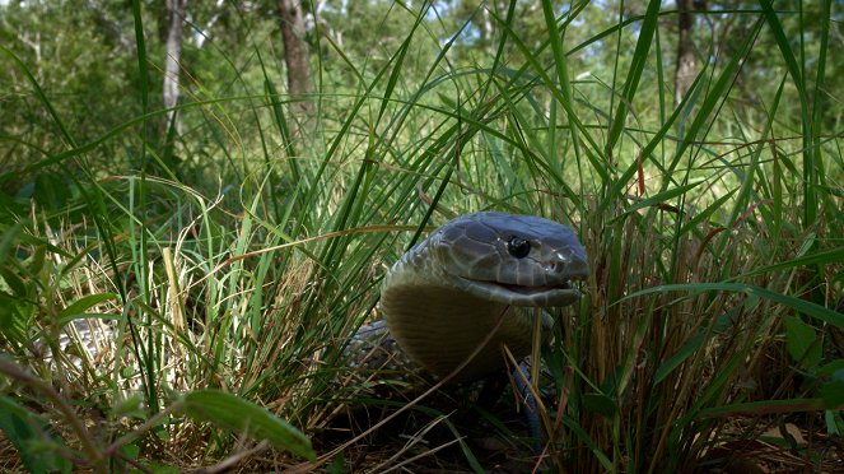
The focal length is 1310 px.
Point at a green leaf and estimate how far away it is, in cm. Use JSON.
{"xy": [246, 419], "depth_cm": 24.9}
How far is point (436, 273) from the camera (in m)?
0.355
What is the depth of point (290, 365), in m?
0.368
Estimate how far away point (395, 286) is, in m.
0.367
